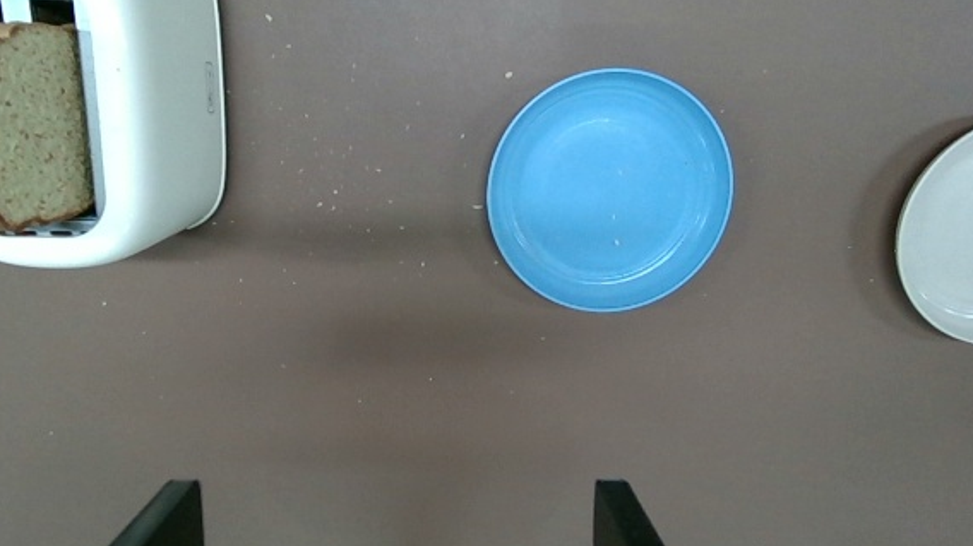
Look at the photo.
If this photo were printed mirror-reversed across a two-page spread, which page would the white toaster be on, left or right? right
For a narrow frame that holds only half the photo, right or left, which half should go in so the white toaster is included? left
